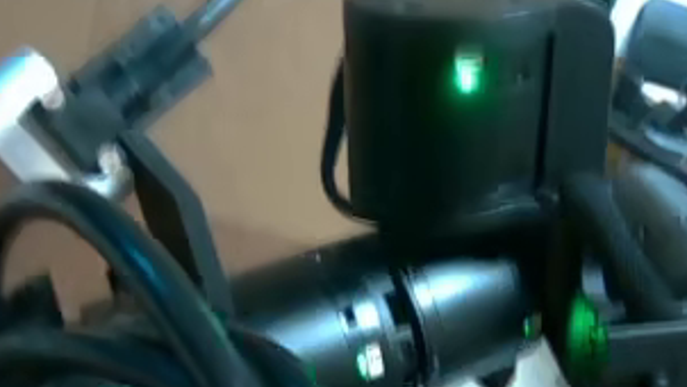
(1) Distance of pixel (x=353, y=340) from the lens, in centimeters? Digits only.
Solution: 19.7
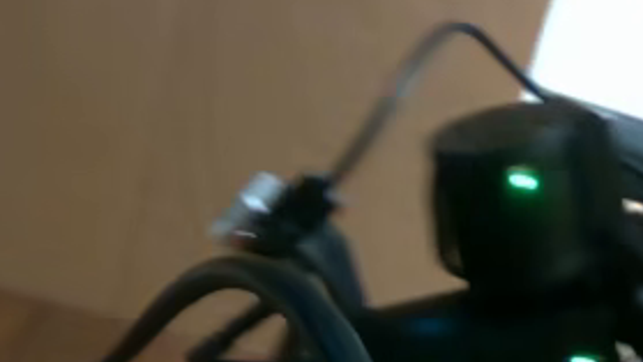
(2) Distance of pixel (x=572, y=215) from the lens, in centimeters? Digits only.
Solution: 27.6
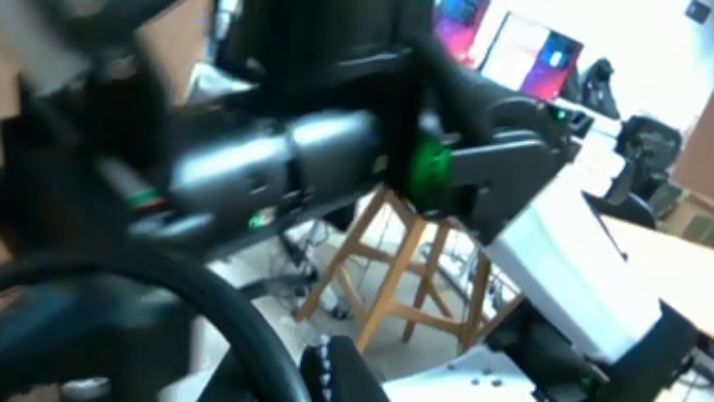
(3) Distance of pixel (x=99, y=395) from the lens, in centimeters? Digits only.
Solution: 13.3
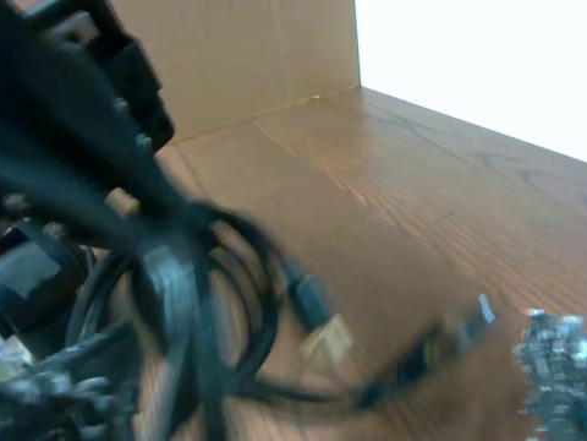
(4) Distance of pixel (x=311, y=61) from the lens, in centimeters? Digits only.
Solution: 102.1
